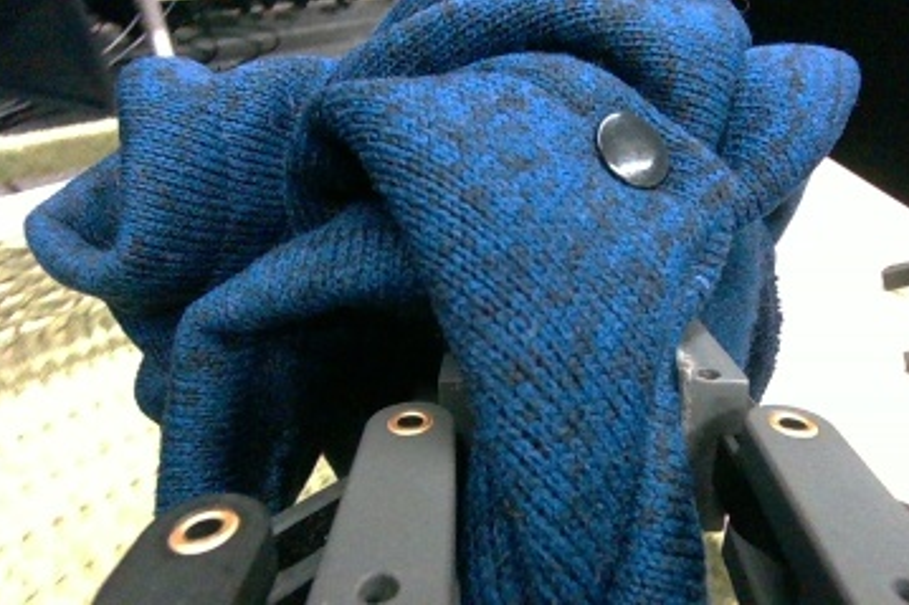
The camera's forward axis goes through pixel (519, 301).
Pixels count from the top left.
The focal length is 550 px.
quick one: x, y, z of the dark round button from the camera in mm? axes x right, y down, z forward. (15, -20, 72)
